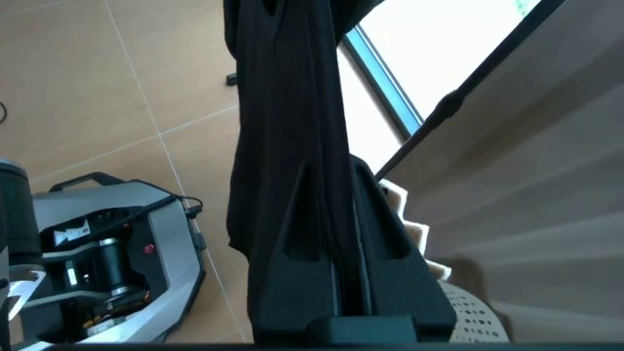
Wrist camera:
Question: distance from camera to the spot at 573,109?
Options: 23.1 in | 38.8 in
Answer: 23.1 in

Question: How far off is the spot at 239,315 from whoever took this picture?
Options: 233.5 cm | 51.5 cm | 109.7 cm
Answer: 109.7 cm

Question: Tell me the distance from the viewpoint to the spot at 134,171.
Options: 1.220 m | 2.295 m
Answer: 1.220 m

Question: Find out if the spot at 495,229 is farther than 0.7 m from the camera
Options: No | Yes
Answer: Yes

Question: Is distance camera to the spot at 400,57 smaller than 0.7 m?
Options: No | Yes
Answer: No

